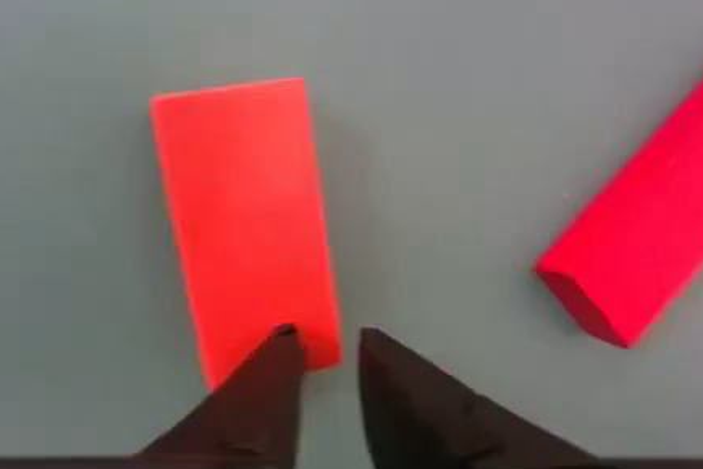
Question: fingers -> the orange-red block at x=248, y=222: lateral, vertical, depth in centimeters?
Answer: Left by 1.7 cm, up by 2.5 cm, forward by 0.8 cm

